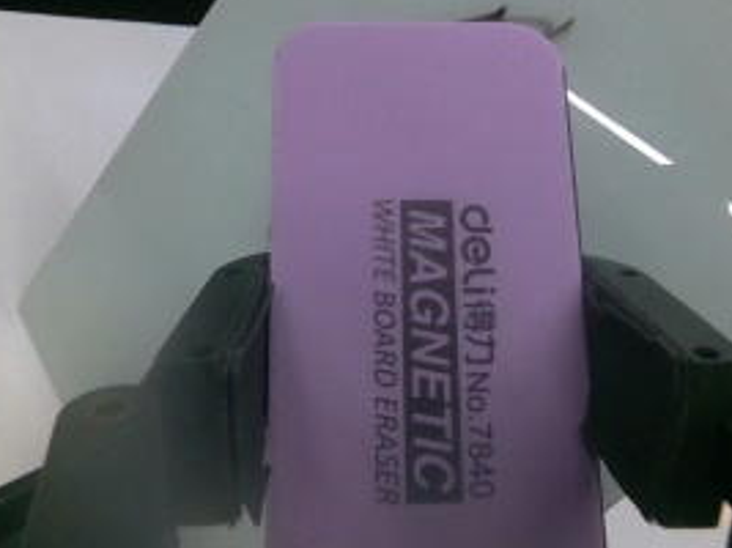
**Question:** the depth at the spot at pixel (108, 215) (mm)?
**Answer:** The camera is 250 millimetres from the spot at pixel (108, 215).

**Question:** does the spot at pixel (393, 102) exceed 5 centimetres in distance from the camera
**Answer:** yes

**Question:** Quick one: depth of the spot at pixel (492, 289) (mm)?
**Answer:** Its depth is about 89 millimetres.

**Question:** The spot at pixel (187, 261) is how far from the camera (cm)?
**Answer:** Somewhere near 22.4 centimetres.

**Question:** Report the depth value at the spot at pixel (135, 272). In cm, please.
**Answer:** 23.8 centimetres.

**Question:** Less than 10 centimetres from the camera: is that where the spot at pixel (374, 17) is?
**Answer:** no

